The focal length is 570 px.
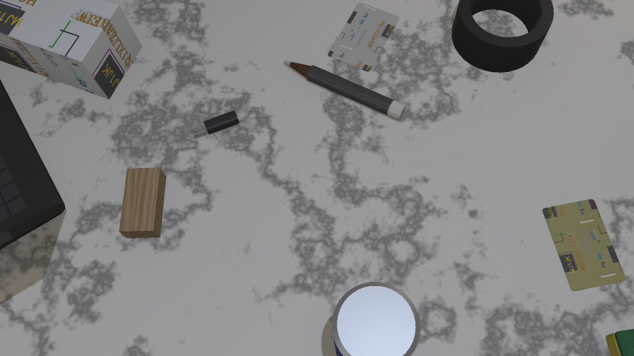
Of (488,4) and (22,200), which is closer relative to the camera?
(22,200)

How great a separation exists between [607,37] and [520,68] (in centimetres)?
11.0

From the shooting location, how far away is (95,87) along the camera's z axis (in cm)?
64.2

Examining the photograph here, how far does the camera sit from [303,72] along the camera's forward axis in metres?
0.645

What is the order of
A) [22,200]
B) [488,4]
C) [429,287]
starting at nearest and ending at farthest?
1. [429,287]
2. [22,200]
3. [488,4]

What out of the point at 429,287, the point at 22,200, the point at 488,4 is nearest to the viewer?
the point at 429,287

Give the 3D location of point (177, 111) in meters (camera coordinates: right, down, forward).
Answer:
(-0.158, -0.076, 0.649)

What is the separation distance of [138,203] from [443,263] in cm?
31.1

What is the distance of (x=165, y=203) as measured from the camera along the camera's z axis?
0.605m

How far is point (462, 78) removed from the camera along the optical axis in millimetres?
647

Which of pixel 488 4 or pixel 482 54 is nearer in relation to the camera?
pixel 482 54

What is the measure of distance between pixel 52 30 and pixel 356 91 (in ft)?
1.080

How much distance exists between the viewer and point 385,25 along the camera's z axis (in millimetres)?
680

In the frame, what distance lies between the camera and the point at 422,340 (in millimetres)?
538

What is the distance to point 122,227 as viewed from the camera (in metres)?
0.572

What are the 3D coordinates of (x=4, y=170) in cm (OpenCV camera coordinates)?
(-33.5, -0.8, 61.6)

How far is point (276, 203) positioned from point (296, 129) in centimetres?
8.9

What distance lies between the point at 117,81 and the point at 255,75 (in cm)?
15.8

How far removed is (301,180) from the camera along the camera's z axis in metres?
0.608

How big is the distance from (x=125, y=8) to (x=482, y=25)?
0.434 m

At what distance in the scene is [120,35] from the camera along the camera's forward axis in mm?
638

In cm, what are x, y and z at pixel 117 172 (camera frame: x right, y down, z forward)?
(-21.6, -0.6, 62.2)
